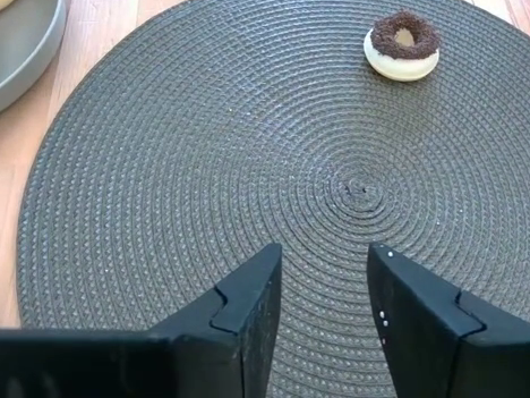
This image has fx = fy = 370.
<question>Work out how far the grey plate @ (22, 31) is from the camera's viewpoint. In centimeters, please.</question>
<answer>23.6</answer>
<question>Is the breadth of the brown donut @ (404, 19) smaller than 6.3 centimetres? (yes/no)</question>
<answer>Yes.</answer>
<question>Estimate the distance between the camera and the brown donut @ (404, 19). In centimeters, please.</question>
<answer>24.0</answer>
